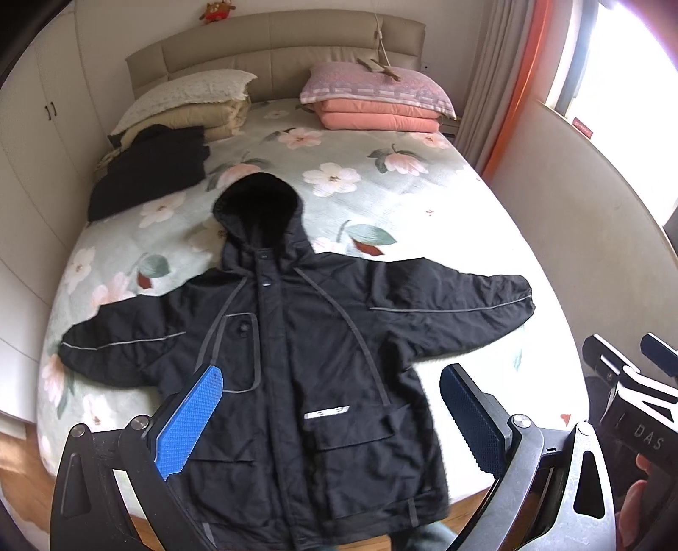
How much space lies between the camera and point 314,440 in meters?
0.37

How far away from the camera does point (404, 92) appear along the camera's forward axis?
84.5cm

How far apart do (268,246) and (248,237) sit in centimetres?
6.2

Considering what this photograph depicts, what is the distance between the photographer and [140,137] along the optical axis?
730 millimetres

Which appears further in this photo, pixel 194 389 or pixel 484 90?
pixel 484 90

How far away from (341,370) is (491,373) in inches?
12.70

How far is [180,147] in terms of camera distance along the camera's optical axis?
28.54 inches

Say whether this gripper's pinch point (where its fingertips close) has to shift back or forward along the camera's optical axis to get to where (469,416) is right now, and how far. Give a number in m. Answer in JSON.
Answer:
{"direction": "back", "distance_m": 0.052}

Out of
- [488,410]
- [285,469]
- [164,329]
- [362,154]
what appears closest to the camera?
[488,410]

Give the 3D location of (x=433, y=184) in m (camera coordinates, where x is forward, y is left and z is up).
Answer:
(0.801, -0.336, 0.359)

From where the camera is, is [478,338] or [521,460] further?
[478,338]

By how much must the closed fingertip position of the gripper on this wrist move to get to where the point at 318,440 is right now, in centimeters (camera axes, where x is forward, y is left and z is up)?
(23.8, 2.7, -20.8)

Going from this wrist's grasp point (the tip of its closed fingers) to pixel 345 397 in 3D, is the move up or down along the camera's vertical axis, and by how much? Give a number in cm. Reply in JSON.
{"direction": "down", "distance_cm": 14.9}

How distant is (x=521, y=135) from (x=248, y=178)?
1.50 meters

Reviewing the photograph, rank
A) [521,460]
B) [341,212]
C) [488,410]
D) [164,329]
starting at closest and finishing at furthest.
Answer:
1. [521,460]
2. [488,410]
3. [164,329]
4. [341,212]

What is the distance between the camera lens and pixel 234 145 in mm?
904

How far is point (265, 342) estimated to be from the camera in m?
0.47

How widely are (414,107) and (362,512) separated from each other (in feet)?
4.39

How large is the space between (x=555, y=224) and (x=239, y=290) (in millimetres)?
1467

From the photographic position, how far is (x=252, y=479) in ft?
1.08

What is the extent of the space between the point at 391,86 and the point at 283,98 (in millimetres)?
707

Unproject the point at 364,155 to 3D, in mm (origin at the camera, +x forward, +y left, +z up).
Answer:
(872, -107, 491)

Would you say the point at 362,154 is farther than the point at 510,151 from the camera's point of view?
No

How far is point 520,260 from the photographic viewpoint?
0.63 metres

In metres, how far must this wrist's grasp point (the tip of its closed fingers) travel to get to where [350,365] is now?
0.34

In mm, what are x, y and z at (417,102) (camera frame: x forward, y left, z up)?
(880, -355, 805)

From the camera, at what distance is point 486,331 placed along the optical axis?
48.8 centimetres
